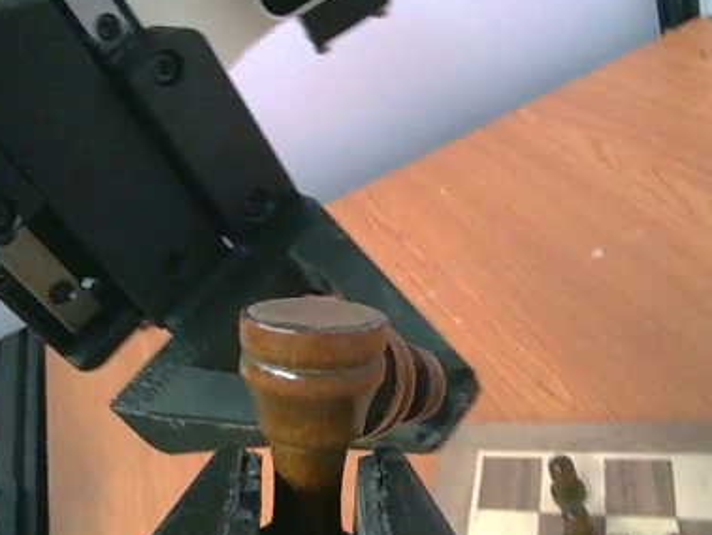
> camera distance: the board near (682,522) less than the spot at (392,292)? Answer yes or no.
No.
> Let me know how far beyond the spot at (699,400) the spot at (298,176) sits along the viewing direction. I need it in millimetres.
324 millimetres.
> Which of these two is further from the camera: the spot at (145,83), the spot at (601,162)?
The spot at (601,162).
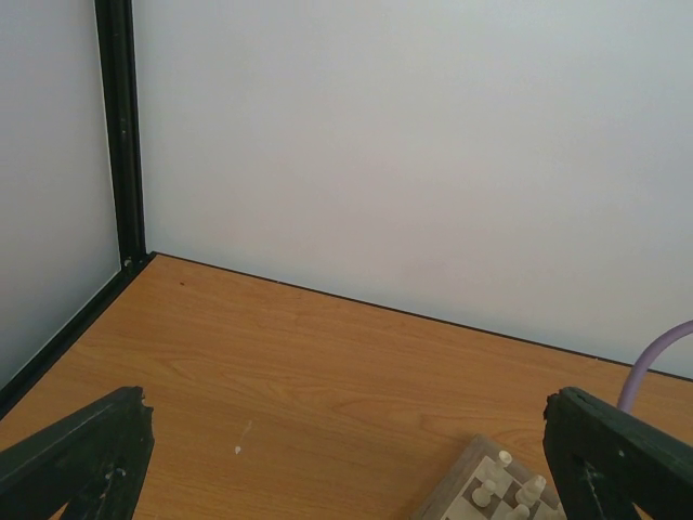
> camera distance: the spot at (562,185) less than the spot at (472,272)? Answer yes or no.
Yes.
> Which of these two is further from the camera: the spot at (517,145), the spot at (374,440)?
The spot at (517,145).
